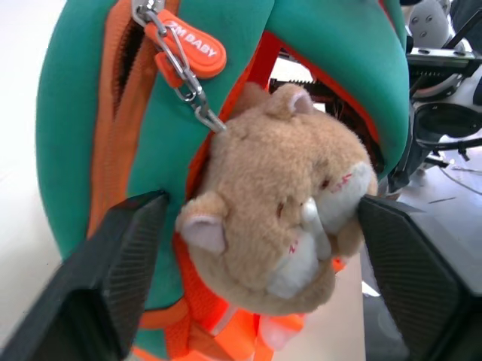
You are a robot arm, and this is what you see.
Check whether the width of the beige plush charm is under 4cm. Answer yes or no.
no

